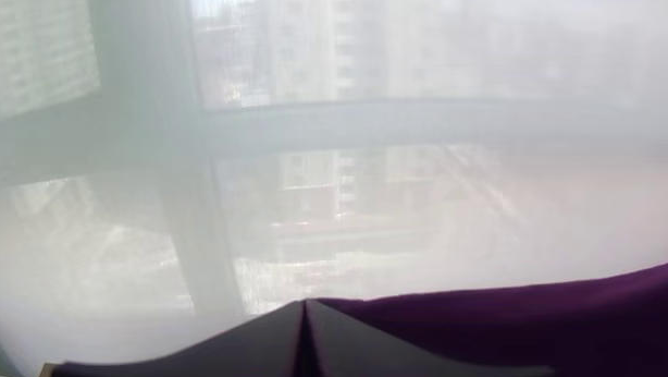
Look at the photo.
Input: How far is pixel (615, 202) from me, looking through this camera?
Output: around 0.640 metres
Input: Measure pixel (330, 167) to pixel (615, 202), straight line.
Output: around 0.622 metres
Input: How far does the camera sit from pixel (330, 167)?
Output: around 0.535 metres
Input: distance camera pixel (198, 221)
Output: around 0.539 metres
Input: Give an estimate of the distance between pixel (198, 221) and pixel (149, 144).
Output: around 0.141 metres
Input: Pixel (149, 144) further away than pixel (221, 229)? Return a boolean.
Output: false
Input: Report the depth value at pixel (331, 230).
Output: around 0.582 metres
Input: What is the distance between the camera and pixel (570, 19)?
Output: around 0.458 metres
